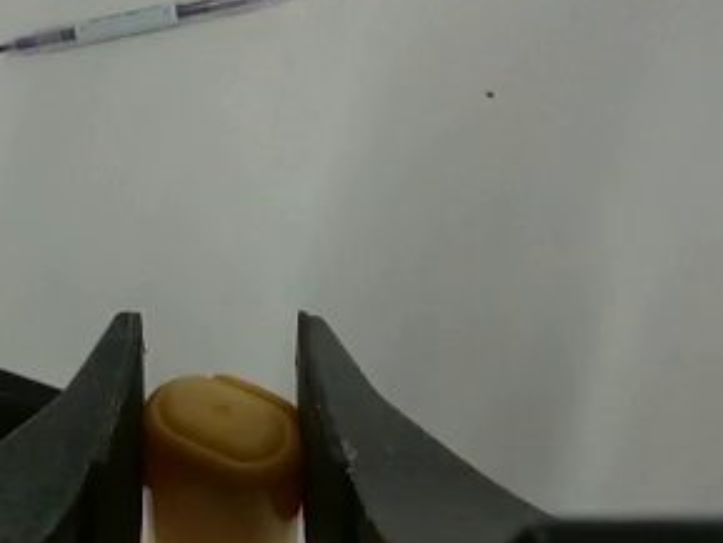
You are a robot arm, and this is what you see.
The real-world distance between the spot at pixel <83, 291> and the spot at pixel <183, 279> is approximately 43 millimetres.
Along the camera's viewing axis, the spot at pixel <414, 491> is 86 millimetres out.
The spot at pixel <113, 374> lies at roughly 117 millimetres from the camera.
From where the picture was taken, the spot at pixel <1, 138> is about 409 millimetres away.
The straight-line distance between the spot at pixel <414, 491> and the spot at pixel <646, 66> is 287 millimetres.
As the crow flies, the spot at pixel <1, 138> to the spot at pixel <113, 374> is 326 millimetres.
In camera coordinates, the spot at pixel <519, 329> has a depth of 329 millimetres.
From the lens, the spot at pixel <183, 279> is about 365 millimetres away.
